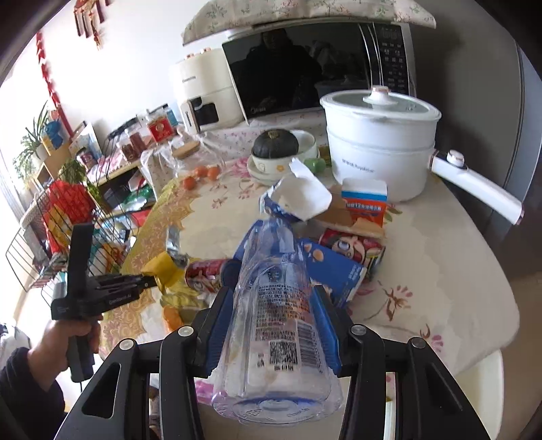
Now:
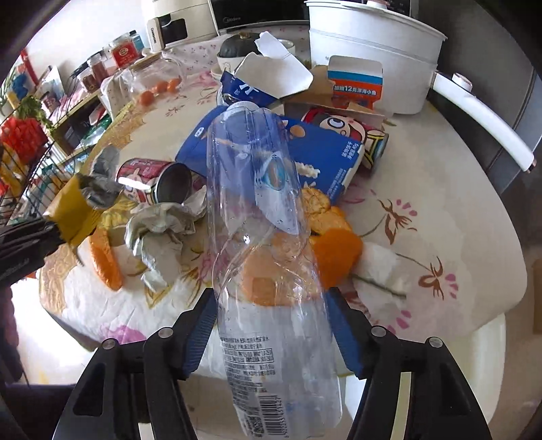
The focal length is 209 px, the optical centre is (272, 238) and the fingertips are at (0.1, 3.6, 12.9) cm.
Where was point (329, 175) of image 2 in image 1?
[338, 293]
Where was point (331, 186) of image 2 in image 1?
[339, 302]
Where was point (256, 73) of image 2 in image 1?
[289, 194]
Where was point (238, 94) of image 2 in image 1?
[276, 212]
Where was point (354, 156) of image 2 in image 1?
[356, 278]
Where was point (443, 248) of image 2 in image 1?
[432, 317]
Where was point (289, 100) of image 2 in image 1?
[313, 219]
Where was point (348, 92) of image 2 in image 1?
[357, 208]
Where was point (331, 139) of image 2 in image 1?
[340, 262]
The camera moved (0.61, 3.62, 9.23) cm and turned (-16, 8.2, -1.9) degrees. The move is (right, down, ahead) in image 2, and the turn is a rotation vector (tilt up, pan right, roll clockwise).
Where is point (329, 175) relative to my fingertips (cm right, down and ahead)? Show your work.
Match in image 1: (338, 293)
Lens distortion: too large to triangulate
Estimated depth ≈ 15.3 cm
Right of the camera ≈ 4.5 cm
Down from the camera ≈ -4.9 cm
From the fingertips = (right, down, depth) - fingertips = (4.5, -4.9, 15.3) - (0.1, 3.6, 12.9) = (4.4, -8.5, 2.4) cm
Between the fingers? no
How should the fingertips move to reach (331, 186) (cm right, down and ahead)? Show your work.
Match in image 1: (339, 302)
Lens distortion: too large to triangulate
Estimated depth ≈ 15.1 cm
Right of the camera ≈ 4.5 cm
Down from the camera ≈ -3.9 cm
From the fingertips = (right, down, depth) - fingertips = (4.5, -3.9, 15.1) - (0.1, 3.6, 12.9) = (4.4, -7.5, 2.2) cm
Between the fingers? no
